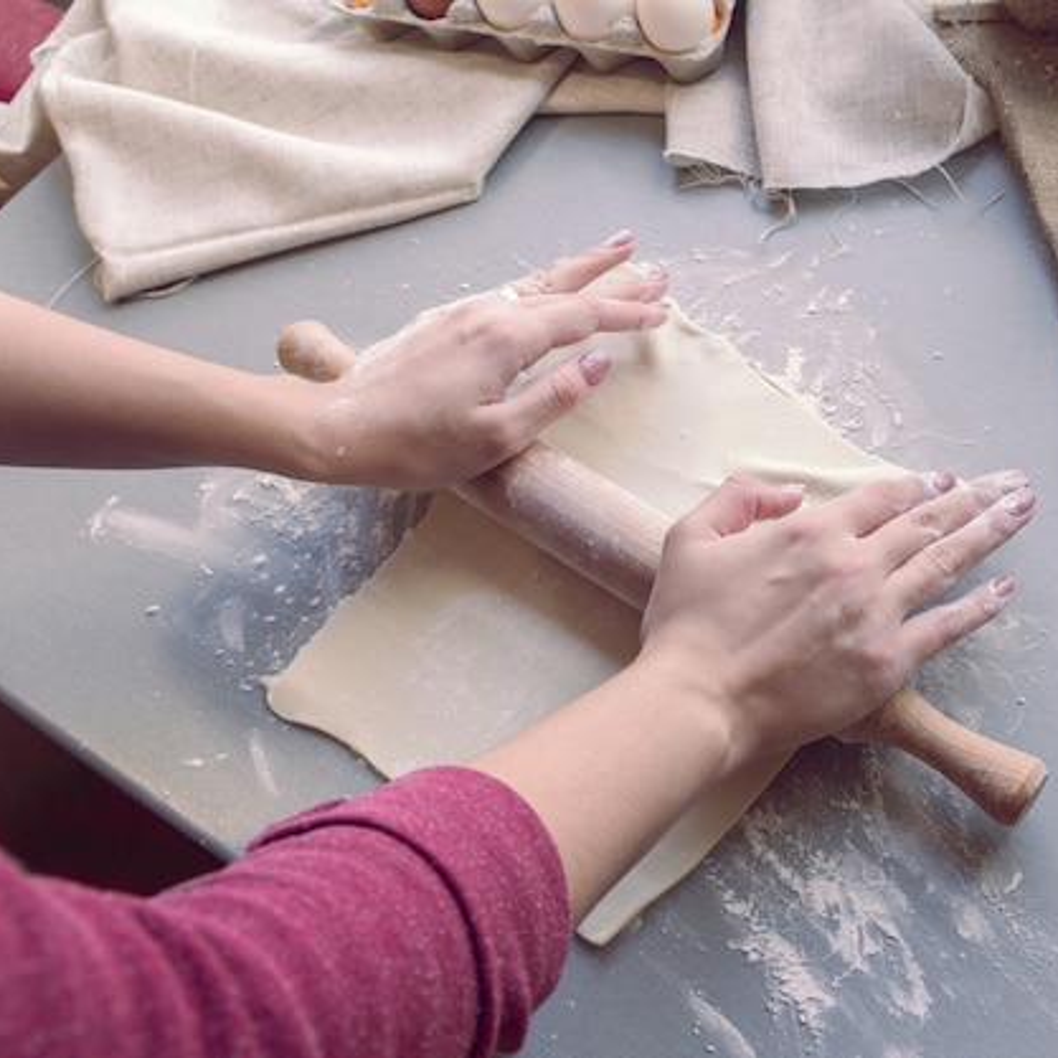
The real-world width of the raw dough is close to 24.2 centimeters.
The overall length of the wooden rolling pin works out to 37.3 centimeters.
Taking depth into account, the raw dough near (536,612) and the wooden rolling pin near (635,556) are 6.1 centimeters apart.
